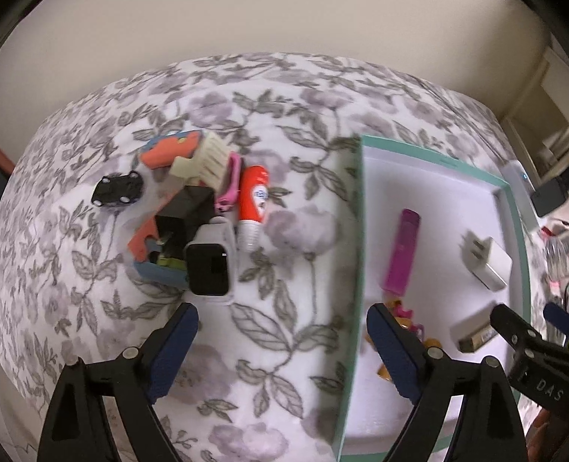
Say how far the spot at (264, 239) is from the spot at (199, 140). [cm] 12.8cm
Of the spot at (391, 244) and the spot at (330, 53), which has the smaller depth? The spot at (391, 244)
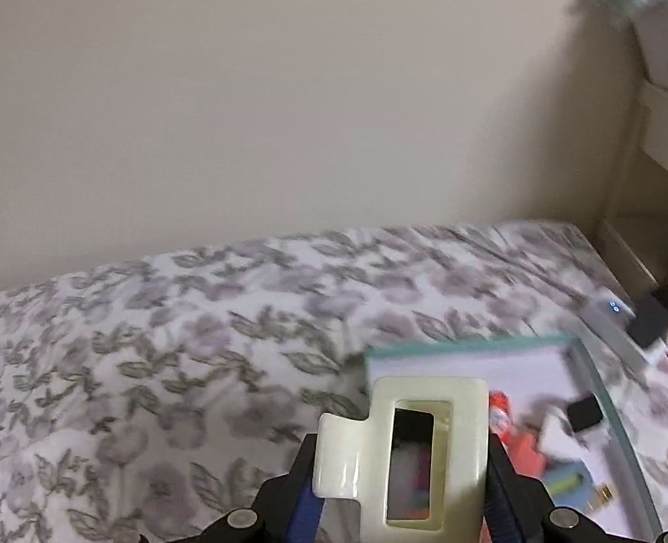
Say how far the spot at (540, 473) is from the spot at (337, 294). [cm] 30.0cm
Of the spot at (170, 421) and the spot at (194, 89), which has the smaller depth? The spot at (170, 421)
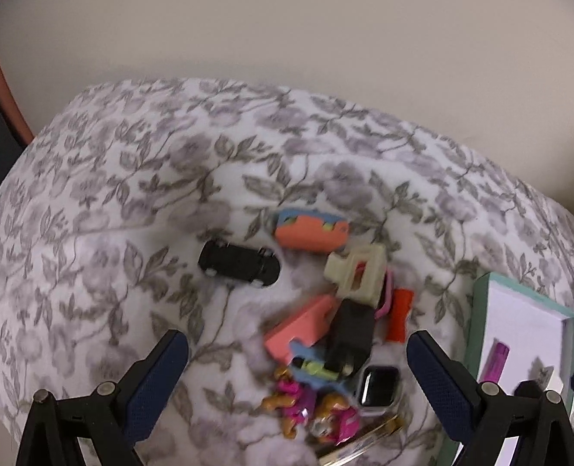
Say how far the spot at (272, 151) is from the spot at (172, 347). [cm] 28.5cm
Of the spot at (449, 217) and the spot at (231, 243), which has the smaller depth? The spot at (231, 243)
